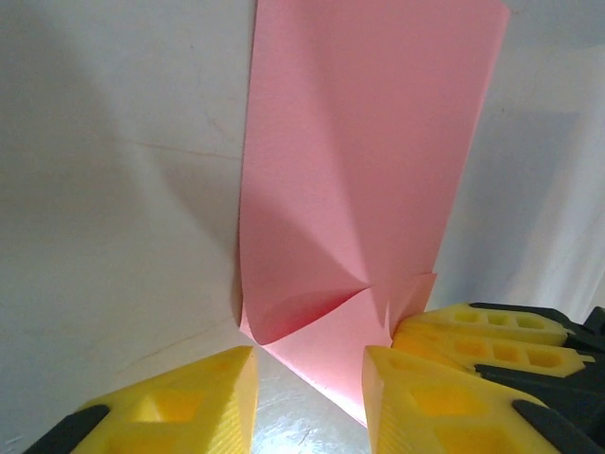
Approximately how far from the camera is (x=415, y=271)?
0.15 m

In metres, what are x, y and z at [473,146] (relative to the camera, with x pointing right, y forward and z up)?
(0.070, 0.153, 0.033)

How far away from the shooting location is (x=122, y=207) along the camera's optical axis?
0.231ft

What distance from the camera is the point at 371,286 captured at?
137 millimetres

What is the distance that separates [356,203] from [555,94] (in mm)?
154

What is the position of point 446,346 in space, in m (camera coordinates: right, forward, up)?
(0.053, 0.137, -0.045)

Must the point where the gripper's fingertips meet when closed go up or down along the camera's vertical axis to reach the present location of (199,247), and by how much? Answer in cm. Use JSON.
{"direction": "up", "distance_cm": 3.0}

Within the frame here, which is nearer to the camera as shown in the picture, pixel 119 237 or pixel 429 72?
pixel 119 237

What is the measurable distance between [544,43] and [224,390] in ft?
0.64

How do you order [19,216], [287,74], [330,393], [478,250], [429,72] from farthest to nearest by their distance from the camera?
1. [478,250]
2. [330,393]
3. [429,72]
4. [287,74]
5. [19,216]

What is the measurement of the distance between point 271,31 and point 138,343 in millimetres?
74

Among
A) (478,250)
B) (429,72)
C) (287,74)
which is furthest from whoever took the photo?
(478,250)

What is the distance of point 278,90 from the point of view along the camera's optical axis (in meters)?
0.08

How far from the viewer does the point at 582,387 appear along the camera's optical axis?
0.11m

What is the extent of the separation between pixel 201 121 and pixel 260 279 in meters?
0.04

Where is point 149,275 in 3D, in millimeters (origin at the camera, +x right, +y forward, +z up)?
(-33, 79, -10)

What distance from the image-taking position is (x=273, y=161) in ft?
0.29

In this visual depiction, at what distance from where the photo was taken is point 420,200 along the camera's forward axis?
0.459 ft

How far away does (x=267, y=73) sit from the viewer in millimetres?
81

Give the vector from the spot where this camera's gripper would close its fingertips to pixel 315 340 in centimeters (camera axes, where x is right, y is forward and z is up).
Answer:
(0.3, 3.0, -0.3)

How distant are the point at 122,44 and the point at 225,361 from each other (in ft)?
0.21

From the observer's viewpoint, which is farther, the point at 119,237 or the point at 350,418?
the point at 350,418

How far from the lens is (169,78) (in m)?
0.07

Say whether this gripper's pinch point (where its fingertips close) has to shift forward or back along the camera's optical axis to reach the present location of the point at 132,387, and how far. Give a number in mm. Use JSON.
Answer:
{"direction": "back", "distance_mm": 23}

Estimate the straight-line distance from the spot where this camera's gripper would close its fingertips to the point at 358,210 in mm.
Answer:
49

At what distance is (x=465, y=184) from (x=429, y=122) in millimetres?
46

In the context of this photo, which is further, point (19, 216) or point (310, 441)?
point (310, 441)
